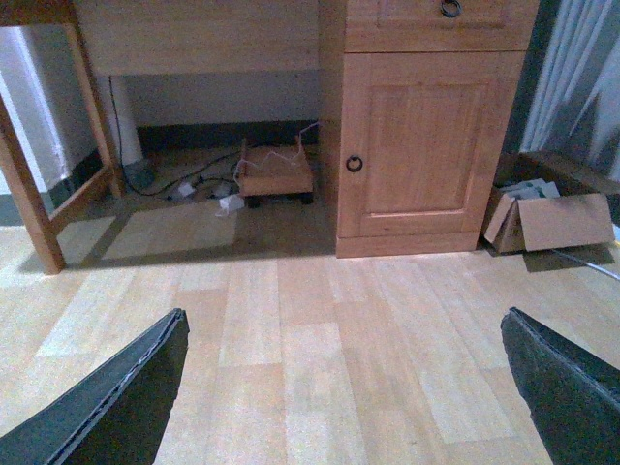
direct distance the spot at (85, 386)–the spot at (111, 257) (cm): 116
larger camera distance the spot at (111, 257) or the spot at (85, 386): spot at (111, 257)
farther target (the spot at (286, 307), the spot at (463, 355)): spot at (286, 307)
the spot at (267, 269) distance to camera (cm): 103
